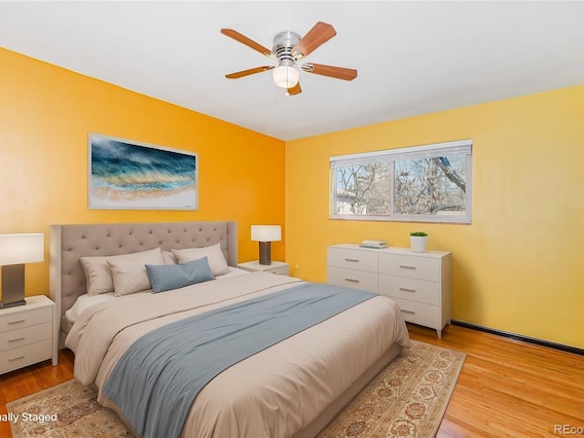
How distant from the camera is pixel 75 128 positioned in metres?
2.80

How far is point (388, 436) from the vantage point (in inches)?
67.8

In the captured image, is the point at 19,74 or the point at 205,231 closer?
the point at 19,74

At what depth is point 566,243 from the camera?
9.54 feet

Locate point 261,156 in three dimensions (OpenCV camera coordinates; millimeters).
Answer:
(-478, -982, 4699)

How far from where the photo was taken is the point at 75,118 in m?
2.79

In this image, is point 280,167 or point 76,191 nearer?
point 76,191

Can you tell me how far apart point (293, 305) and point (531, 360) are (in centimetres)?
225

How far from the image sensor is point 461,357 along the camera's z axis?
2698 mm

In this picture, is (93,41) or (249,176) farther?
(249,176)

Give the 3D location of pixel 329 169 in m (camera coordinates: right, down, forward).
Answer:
(0.58, -0.78, 4.65)

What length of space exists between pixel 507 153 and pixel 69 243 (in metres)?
4.44

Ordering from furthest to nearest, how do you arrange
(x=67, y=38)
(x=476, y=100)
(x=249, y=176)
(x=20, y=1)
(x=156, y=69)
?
1. (x=249, y=176)
2. (x=476, y=100)
3. (x=156, y=69)
4. (x=67, y=38)
5. (x=20, y=1)

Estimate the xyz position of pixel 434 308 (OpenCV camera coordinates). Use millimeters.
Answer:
(1506, 950, 3155)

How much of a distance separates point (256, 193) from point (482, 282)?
10.4ft

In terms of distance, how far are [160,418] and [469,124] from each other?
3903mm

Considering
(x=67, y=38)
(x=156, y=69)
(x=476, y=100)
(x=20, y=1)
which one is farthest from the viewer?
(x=476, y=100)

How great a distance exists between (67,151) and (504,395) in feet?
13.5

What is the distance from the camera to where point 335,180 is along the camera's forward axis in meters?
4.65

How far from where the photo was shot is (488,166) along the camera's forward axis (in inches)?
131

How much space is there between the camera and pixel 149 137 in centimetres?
331

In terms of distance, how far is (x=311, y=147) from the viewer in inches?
192

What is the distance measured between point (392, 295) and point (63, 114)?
12.5 ft
